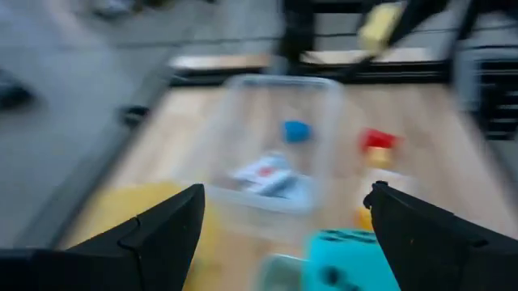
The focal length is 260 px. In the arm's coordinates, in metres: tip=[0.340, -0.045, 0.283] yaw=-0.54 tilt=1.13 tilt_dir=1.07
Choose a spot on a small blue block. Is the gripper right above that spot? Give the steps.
Small blue block: at (295, 130)
Spot straight below the gripper: below the image
Error right in the image ≈ 0.034 m
Error up in the image ≈ 0.339 m
Image right, in the arm's axes = (cos(yaw), sin(yaw)) = (cos(-0.54), sin(-0.54)) = (0.858, -0.514)
Image up, in the arm's axes = (-sin(yaw), cos(yaw)) = (0.514, 0.858)
Move = error right * image right + error up * image up = 0.034 * (0.858, -0.514) + 0.339 * (0.514, 0.858) = (0.203, 0.273) m
Goal = tip + move = (0.340, -0.045) + (0.203, 0.273) = (0.543, 0.228) m
Length of the move = sqrt(0.203^2 + 0.273^2) = 0.340 m
Lined up (within 0.02 m)? 0.340 >= 0.02, so no
